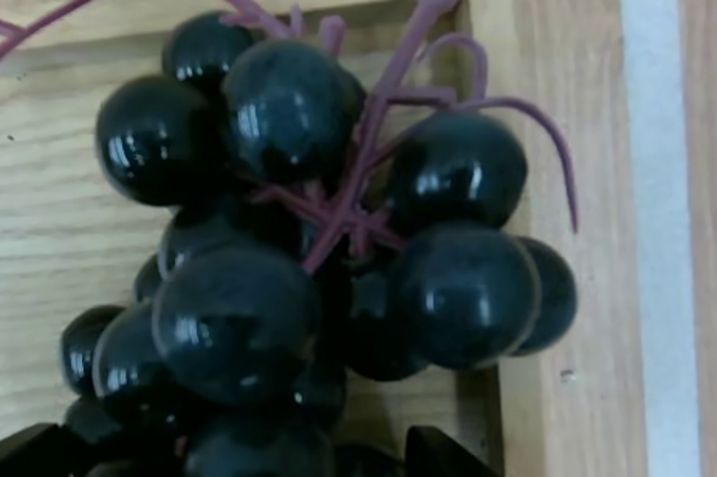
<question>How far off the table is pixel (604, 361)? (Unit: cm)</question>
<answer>0.0</answer>
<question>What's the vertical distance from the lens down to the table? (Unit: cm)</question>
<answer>13.9</answer>
